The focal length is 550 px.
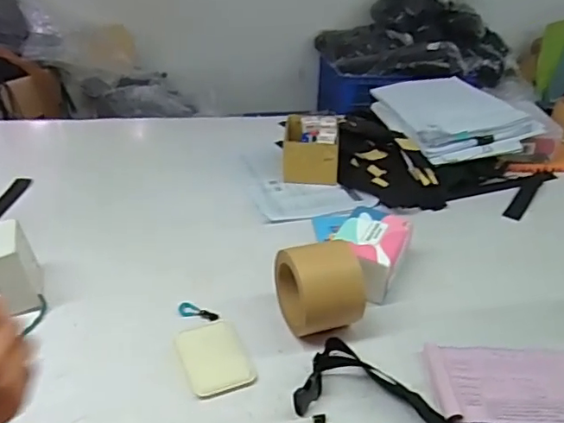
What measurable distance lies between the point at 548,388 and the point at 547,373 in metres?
0.017

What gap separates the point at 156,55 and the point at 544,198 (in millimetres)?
1577

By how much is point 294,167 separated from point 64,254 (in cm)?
39.4

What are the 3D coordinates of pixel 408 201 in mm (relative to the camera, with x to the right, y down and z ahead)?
(212, -17, 923)

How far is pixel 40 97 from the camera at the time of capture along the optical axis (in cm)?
194.4

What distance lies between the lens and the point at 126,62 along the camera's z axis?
203.3 centimetres

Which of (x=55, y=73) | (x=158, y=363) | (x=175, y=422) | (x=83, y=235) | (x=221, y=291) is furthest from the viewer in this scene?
(x=55, y=73)

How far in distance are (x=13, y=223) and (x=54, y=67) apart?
4.840 ft

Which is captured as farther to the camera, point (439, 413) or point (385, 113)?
point (385, 113)

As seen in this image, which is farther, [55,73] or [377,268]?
[55,73]

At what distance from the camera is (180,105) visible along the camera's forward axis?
2038 millimetres

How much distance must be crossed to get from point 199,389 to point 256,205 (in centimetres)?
38.9

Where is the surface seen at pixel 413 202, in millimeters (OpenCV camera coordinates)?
(221, -15, 923)

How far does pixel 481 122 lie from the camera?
99.3cm

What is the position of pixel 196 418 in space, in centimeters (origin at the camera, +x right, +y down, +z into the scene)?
(-8.7, 21.0, 56.4)

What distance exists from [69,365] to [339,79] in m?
1.666

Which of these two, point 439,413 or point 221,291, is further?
point 221,291

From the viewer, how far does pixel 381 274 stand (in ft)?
2.281

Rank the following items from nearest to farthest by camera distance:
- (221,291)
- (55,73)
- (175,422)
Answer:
(175,422) → (221,291) → (55,73)

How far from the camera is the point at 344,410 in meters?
0.573

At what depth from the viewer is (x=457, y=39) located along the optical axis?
2166 mm

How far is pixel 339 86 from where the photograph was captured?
2083 mm

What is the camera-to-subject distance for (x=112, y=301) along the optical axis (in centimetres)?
71.5
